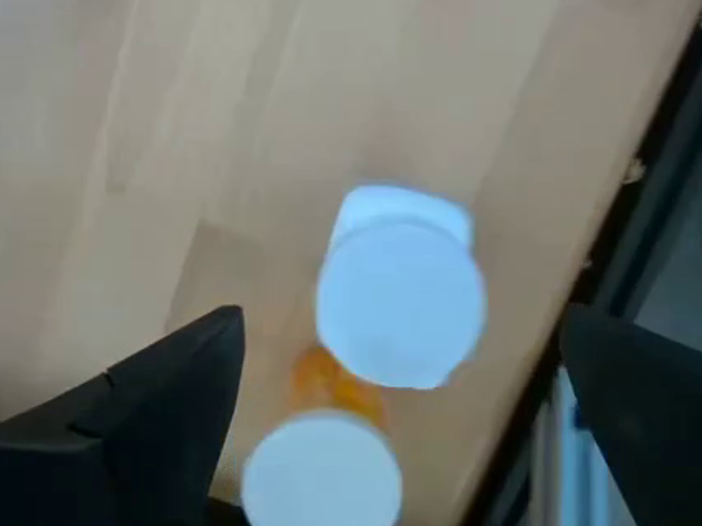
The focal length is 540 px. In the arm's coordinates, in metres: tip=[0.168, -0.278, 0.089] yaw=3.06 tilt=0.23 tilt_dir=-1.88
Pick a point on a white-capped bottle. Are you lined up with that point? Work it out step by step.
White-capped bottle: pixel (401, 305)
Spot straight below the gripper: (388, 316)
Error right in the picture ≈ 0.003 m
Error up in the picture ≈ 0.002 m
Picture right, in the arm's axes = (cos(yaw), sin(yaw)) = (cos(3.06), sin(3.06)) = (-0.997, 0.082)
Picture up, in the arm's axes = (-sin(yaw), cos(yaw)) = (-0.082, -0.997)
Move = error right * picture right + error up * picture up = 0.003 * (-0.997, 0.082) + 0.002 * (-0.082, -0.997) = (-0.003, -0.002) m
New position = tip + move = (0.168, -0.278) + (-0.003, -0.002) = (0.165, -0.280) m
Distance to move = sqrt((-0.003)^2 + (-0.002)^2) = 0.004 m
Lined up (within 0.02 m)? 0.004 < 0.02, so yes
